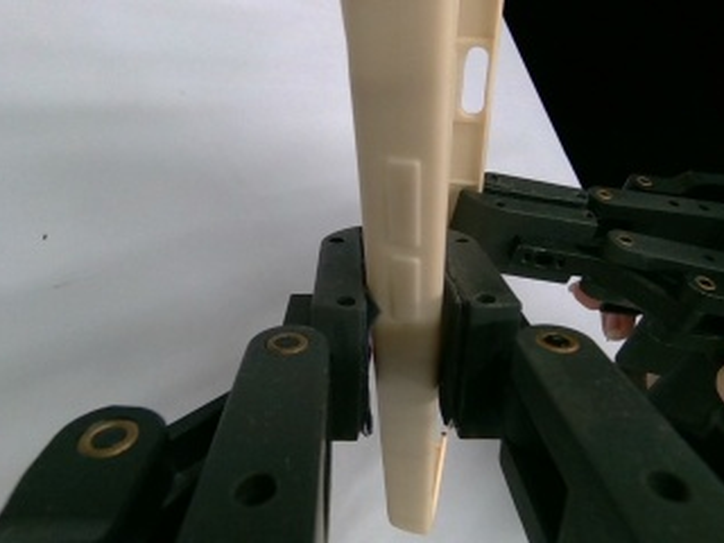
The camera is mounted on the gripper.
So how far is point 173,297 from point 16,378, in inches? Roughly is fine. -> Approximately 2 in.
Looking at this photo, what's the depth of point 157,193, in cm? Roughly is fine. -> Approximately 17 cm.
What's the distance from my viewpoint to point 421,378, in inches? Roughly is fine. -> Approximately 4 in.
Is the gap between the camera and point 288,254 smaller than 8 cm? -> No.
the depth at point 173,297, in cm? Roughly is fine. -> Approximately 16 cm.
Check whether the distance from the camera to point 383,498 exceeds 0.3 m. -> No.
